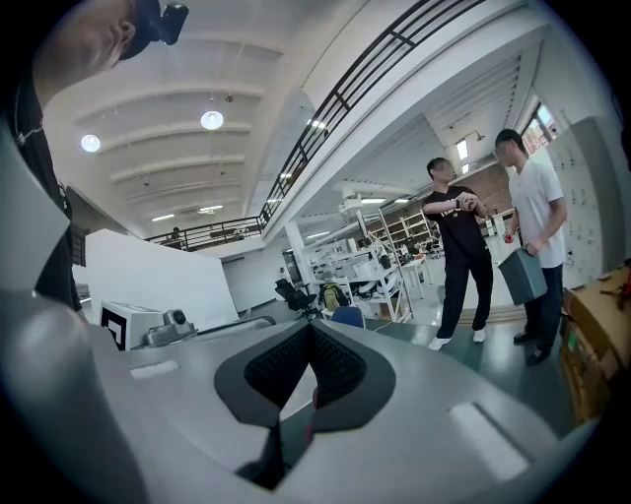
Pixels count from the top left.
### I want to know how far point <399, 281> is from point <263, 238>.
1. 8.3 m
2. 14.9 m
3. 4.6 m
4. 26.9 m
3

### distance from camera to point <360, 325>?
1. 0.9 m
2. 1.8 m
1

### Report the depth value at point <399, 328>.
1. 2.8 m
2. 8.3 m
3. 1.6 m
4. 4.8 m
3

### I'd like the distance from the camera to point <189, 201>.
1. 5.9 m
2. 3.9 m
1

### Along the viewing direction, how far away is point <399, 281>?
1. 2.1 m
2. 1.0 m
1

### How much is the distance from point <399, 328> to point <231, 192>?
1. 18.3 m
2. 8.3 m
2

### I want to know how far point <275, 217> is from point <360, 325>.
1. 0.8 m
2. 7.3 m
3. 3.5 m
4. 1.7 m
3

